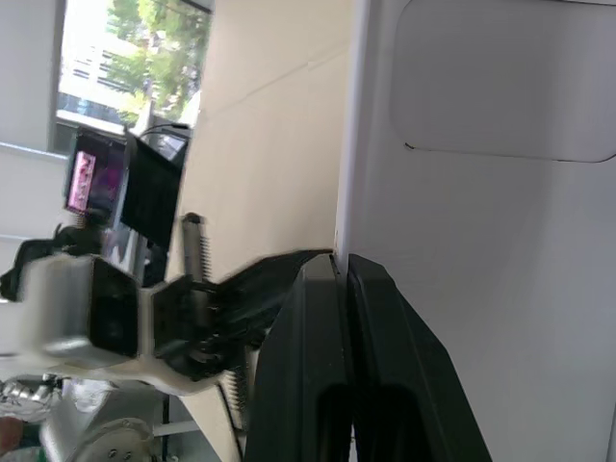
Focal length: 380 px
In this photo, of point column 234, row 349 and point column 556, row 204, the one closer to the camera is point column 556, row 204.
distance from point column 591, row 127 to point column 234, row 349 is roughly 7in
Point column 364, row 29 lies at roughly 4in from the camera.
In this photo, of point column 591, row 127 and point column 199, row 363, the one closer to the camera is point column 591, row 127.
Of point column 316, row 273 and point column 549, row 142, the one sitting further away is point column 549, row 142.
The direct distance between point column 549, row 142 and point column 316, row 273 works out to 4in.
